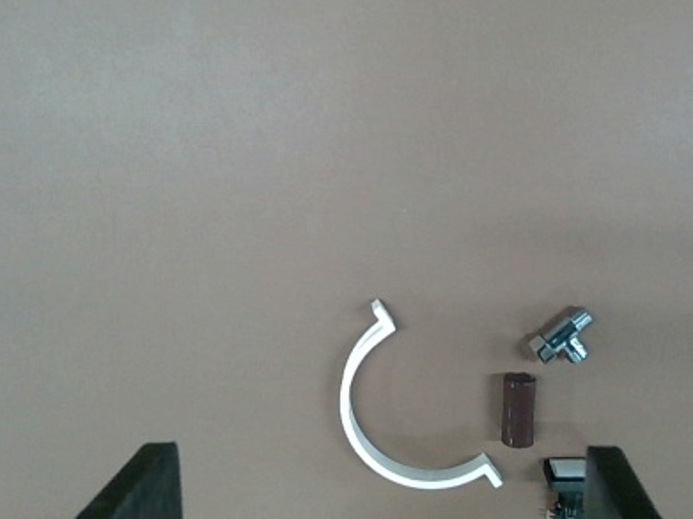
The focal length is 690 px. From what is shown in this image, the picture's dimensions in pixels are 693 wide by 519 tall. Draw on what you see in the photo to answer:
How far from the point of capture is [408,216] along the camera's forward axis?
60.2 cm

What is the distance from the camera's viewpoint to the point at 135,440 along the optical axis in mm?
651

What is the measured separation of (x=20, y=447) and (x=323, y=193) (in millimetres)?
356

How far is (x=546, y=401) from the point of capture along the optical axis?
2.039 ft

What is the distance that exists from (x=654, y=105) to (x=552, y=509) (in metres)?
0.382

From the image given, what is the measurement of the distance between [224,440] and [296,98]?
314mm

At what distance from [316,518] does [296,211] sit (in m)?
0.285

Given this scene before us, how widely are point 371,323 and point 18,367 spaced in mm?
314

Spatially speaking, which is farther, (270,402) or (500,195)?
(270,402)

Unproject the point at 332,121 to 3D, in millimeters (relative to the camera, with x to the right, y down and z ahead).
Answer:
(-11, -119, 593)

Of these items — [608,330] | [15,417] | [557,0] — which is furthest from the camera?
[15,417]

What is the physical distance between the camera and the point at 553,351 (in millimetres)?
597

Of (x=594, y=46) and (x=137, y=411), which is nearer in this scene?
(x=594, y=46)

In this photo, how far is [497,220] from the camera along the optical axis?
1.962 feet

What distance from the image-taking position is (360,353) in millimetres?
610

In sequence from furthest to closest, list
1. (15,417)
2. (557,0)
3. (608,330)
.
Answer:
(15,417) → (608,330) → (557,0)

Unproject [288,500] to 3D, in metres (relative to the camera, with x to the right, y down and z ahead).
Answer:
(-0.052, 0.221, 0.652)

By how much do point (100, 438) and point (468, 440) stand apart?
0.333 metres

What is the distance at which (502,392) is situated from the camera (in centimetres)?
62.2

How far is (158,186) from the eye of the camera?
2.008ft

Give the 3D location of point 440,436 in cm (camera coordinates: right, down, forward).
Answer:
(8.7, 16.2, 63.3)

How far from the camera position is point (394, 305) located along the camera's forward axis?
0.616 meters
